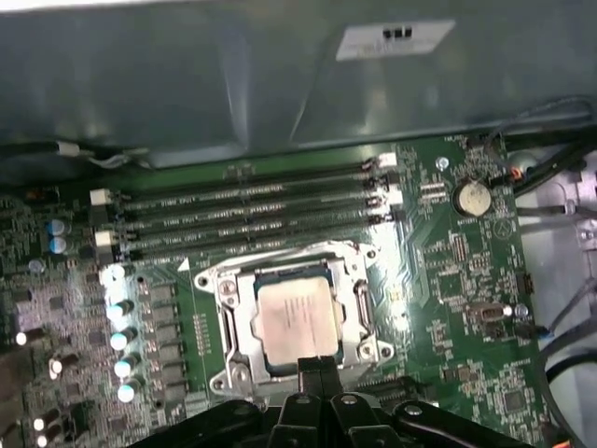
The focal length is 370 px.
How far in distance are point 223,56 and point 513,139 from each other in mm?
217

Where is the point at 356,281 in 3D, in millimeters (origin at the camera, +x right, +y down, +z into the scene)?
(33, 29, 203)

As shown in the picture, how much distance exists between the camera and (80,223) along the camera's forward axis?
0.192 metres

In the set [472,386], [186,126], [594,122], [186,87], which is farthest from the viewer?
[594,122]

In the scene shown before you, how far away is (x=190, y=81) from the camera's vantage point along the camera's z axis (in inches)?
4.32

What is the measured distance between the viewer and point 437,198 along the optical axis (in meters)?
0.218

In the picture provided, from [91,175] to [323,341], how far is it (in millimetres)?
148

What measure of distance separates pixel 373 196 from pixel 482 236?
7.3 cm

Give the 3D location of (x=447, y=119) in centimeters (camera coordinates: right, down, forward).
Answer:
(8.0, -5.8, 19.6)

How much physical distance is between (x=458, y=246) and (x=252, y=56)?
0.558ft

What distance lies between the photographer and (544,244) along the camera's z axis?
0.241m

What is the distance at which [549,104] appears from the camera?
0.187m

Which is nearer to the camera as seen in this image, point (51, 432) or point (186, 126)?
point (186, 126)

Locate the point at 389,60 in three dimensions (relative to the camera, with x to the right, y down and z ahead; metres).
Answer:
(0.029, -0.052, 0.113)

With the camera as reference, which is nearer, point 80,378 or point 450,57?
point 450,57

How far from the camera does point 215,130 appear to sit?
0.159m

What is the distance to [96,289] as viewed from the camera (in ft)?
0.628

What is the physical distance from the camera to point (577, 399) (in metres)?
0.238

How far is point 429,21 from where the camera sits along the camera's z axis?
0.094 m

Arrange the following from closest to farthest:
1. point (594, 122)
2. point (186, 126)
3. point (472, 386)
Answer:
point (186, 126) → point (472, 386) → point (594, 122)

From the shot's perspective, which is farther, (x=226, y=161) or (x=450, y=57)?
(x=226, y=161)

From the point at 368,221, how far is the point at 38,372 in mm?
190

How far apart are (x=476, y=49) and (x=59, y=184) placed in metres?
0.199
